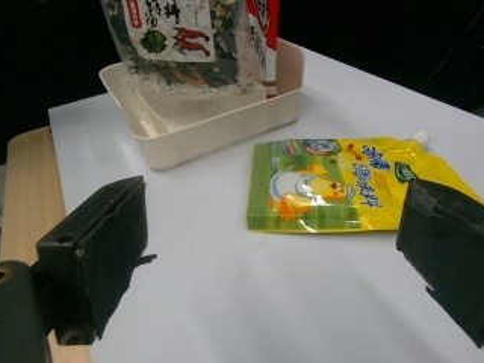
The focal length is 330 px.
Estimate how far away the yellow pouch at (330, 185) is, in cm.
31.4
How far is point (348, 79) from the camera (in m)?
0.541
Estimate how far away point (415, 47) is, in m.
1.354
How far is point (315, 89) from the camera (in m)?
0.523
